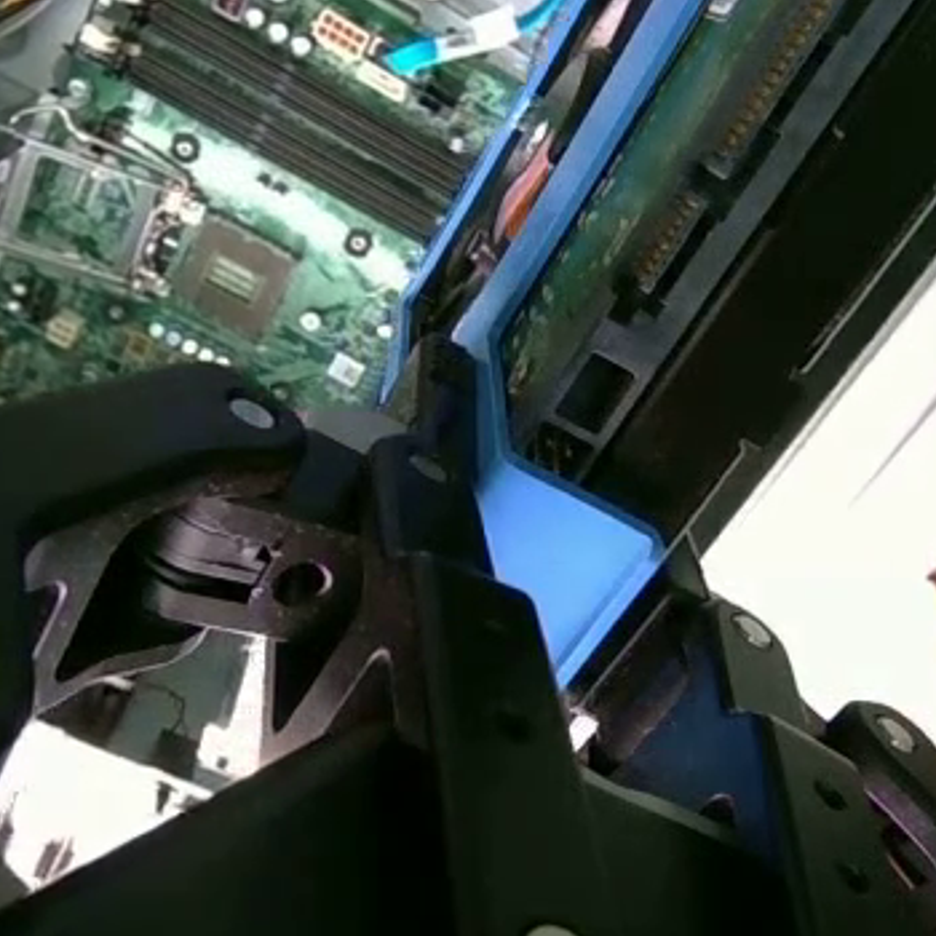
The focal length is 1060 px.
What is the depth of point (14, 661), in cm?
7.1
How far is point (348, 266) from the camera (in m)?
0.426
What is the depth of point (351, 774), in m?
0.081
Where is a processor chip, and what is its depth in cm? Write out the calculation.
Position in the image: (234, 279)
Opposite edges: (188, 253), (281, 300)
Span in the image = sqrt((281 - 188)^2 + (300 - 253)^2) = 104 px
True span: about 4.1 cm
Depth = focal length * true span / span in the image = 1060 * 4.1 / 104 = 41.8 cm
